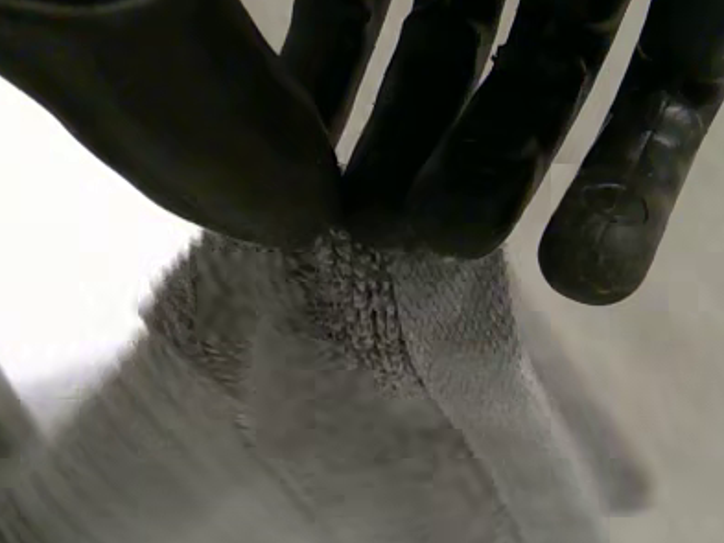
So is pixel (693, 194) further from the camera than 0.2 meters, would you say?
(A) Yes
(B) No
(A)
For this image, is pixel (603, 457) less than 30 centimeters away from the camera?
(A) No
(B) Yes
(A)
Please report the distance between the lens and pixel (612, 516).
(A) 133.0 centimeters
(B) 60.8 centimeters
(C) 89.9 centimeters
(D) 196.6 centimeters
(B)
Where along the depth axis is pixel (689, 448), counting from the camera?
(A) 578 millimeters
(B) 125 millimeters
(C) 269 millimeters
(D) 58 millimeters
(A)
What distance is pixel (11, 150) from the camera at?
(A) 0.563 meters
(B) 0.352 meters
(B)
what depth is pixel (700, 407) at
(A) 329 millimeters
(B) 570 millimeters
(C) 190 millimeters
(B)
